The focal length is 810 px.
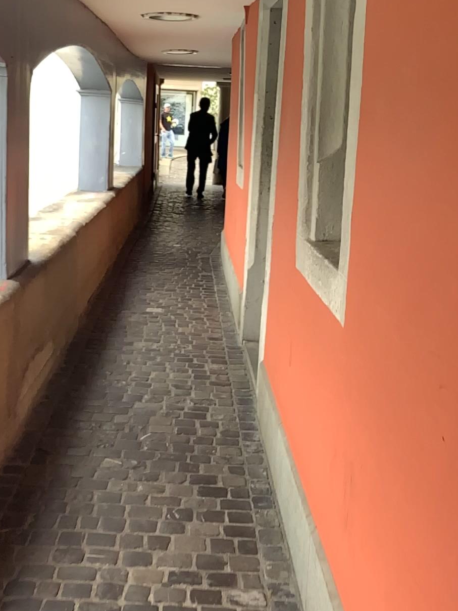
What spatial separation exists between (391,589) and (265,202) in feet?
10.6

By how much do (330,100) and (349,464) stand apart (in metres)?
1.18

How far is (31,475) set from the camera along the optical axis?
9.90 feet

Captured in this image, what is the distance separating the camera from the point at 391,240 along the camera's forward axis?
5.08 ft

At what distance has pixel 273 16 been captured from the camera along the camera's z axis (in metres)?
4.34

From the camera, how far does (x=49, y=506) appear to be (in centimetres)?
280

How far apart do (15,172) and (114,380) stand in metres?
1.20

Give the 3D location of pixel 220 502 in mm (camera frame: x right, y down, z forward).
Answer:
(-31, 712, 2918)

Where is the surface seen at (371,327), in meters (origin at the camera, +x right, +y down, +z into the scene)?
(0.29, 0.05, 1.68)

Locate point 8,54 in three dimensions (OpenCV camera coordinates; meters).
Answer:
(-0.91, -1.03, 3.31)

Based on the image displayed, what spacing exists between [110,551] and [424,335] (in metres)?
1.58

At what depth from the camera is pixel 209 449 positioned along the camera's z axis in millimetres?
3378

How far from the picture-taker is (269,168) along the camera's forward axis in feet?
14.4

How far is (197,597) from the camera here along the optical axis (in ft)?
7.66

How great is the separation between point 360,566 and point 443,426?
0.59 m

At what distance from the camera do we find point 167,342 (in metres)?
4.87

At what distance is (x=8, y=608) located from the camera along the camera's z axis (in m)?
2.21
